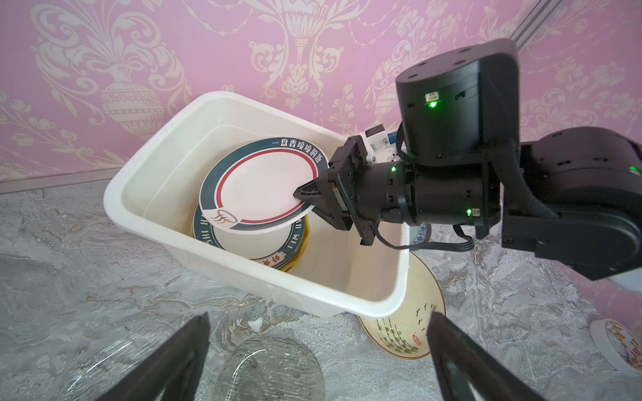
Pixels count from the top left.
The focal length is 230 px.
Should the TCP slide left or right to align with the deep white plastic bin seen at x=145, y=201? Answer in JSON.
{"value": "left"}

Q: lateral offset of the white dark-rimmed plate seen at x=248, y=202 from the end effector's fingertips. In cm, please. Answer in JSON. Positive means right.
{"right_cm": -9.2}

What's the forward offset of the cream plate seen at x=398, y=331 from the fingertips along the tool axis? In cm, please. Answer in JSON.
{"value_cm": 18.8}

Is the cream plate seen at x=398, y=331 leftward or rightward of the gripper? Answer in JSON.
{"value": "right"}

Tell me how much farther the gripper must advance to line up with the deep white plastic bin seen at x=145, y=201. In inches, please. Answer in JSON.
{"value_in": 7.0}

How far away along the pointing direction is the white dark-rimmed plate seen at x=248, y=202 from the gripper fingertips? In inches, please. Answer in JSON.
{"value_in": 8.3}

